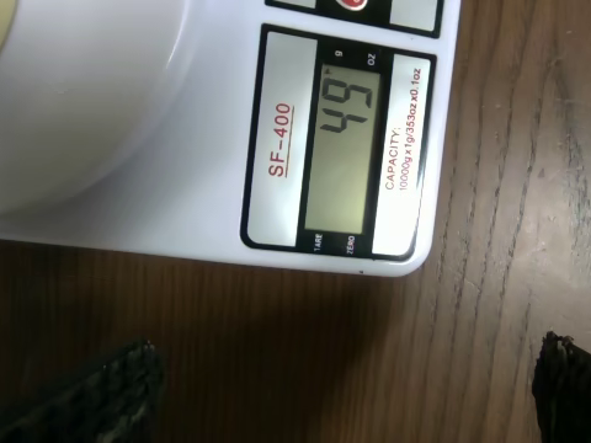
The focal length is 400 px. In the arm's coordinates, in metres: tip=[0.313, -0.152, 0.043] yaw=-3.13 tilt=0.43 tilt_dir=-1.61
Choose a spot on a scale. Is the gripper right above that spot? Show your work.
Scale: pixel (203, 129)
Spot straight below the gripper: (346, 309)
Error right in the image ≈ -0.043 m
Error up in the image ≈ 0.061 m
Image right, in the arm's axes = (cos(yaw), sin(yaw)) = (cos(-3.13), sin(-3.13)) = (-1.000, -0.012)
Image up, in the arm's axes = (-sin(yaw), cos(yaw)) = (0.012, -1.000)
Move = error right × image right + error up × image up = -0.043 × (-1.000, -0.012) + 0.061 × (0.012, -1.000) = (0.044, -0.060) m
New position = tip + move = (0.313, -0.152) + (0.044, -0.060) = (0.357, -0.212) m
Length of the move = √(0.044² + (-0.060)²) = 0.074 m
Lined up (within 0.02 m)? 0.074 ≥ 0.02, so no
